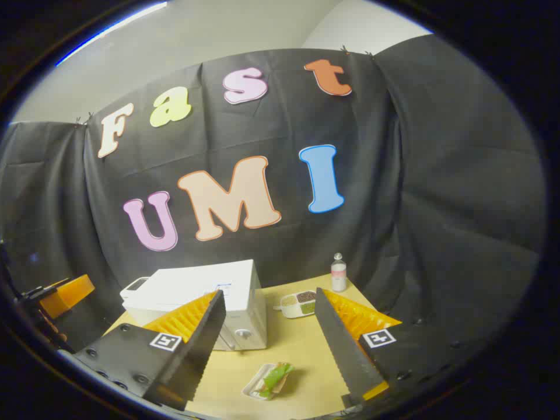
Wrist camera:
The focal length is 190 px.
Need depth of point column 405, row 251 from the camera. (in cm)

80.2

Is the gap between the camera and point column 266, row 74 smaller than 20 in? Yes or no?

no

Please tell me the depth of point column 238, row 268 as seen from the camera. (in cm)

58.1

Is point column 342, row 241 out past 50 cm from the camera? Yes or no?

yes

